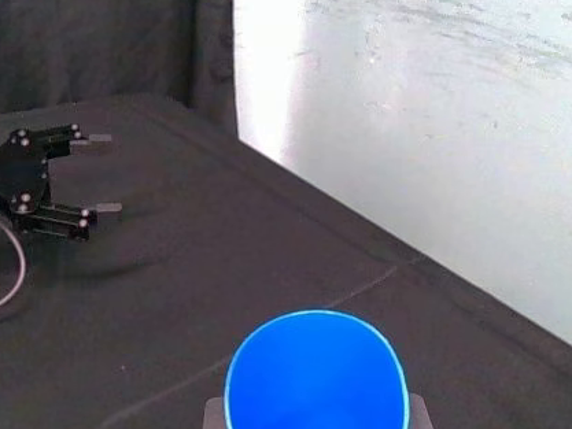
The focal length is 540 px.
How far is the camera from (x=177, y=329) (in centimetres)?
42.4

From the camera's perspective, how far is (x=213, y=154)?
71.1 cm

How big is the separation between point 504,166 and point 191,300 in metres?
0.491

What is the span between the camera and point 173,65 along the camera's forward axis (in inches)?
37.68

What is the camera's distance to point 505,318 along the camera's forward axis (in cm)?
45.9

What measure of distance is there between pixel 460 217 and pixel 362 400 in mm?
683

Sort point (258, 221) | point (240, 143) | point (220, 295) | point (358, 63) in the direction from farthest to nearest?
point (358, 63) → point (240, 143) → point (258, 221) → point (220, 295)

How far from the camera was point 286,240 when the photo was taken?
0.545 metres

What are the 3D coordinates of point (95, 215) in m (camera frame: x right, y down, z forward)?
(-0.143, 0.001, 0.404)

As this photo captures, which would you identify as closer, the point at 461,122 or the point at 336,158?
the point at 461,122

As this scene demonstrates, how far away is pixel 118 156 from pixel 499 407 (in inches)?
20.68

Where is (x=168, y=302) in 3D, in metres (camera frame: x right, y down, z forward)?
(-0.100, 0.074, 0.452)

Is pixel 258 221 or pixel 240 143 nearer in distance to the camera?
pixel 258 221

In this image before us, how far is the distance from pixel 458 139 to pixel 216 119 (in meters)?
0.481

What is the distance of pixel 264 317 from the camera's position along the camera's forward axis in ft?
1.456

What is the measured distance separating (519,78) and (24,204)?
59.6cm

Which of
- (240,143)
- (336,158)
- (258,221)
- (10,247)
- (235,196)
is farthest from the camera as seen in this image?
(336,158)

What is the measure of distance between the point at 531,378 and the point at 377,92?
593 millimetres

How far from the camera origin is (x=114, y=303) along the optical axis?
44.8 cm

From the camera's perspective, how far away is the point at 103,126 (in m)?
0.769

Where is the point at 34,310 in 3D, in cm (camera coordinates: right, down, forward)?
(-20.5, 7.9, 43.4)

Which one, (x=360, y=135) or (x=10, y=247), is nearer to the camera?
(x=10, y=247)

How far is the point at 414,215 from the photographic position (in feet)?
2.945
